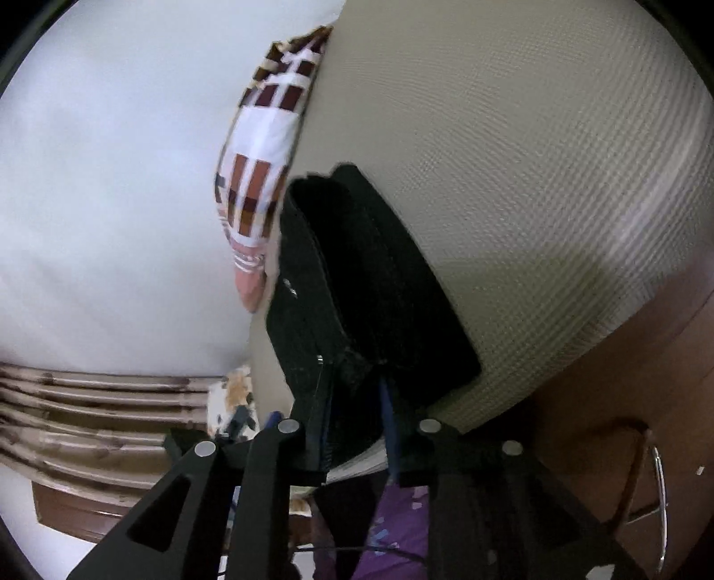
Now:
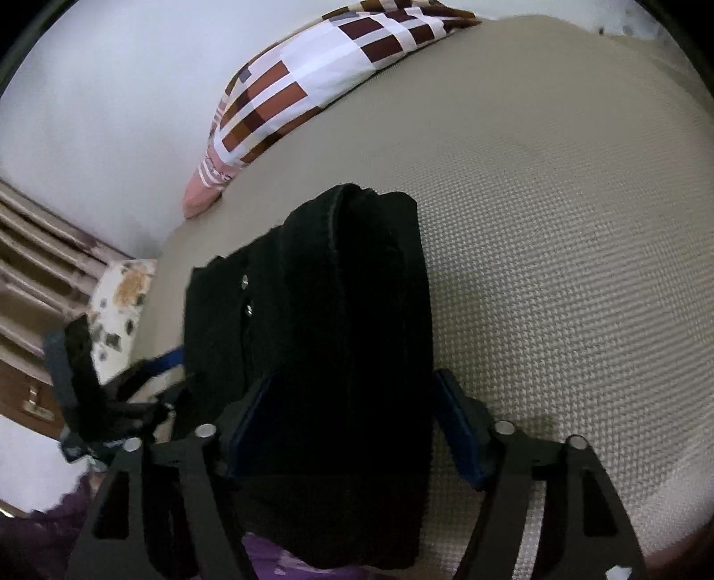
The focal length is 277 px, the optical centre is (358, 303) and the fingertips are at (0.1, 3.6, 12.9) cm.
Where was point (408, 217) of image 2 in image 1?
[357, 179]
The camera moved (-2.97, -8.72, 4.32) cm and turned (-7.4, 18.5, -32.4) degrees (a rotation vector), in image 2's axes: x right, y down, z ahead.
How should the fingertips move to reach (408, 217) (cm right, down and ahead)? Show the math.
Same point in image 1: (357, 179)
Lens distortion: too large to triangulate
Estimated depth ≈ 16.2 cm
Right of the camera ≈ 3.0 cm
Down from the camera ≈ -5.2 cm
From the fingertips = (right, down, depth) - fingertips = (3.0, -5.2, 16.2) - (0.1, 3.6, 12.9) = (2.9, -8.8, 3.3) cm
Between the fingers? no
